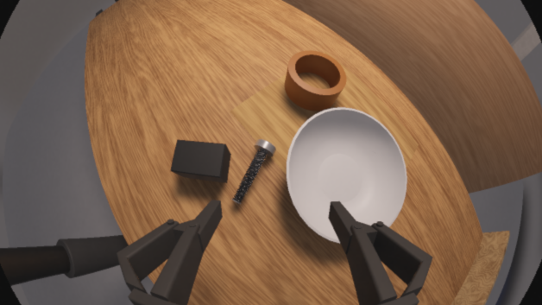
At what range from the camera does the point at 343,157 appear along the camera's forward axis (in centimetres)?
26.8

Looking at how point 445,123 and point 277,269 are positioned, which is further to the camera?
point 445,123

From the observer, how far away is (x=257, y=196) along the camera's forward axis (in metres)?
0.25

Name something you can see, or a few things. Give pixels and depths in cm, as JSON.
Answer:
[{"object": "bowl", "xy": [345, 169], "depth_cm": 26.3}, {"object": "bolt", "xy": [254, 168], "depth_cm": 23.7}, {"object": "block", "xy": [201, 161], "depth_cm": 21.0}]

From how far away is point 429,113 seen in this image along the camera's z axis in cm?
46.9

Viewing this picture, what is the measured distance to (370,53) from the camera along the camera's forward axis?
1.753ft

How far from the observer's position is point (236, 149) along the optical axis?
26.7cm

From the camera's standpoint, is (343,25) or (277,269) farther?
(343,25)

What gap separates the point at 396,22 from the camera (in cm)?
36.6

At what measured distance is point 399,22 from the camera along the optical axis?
0.36m

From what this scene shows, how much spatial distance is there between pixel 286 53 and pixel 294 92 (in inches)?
4.92

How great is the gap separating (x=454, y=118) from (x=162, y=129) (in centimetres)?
81.3

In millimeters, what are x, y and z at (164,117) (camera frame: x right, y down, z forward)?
(-186, -61, 276)

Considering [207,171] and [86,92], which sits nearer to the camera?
[207,171]

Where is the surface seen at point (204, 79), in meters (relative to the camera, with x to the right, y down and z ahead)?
(-0.124, -0.136, 0.303)

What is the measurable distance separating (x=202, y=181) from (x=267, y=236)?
0.12 meters

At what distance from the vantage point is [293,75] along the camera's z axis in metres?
0.26

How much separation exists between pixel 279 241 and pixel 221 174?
0.12 meters
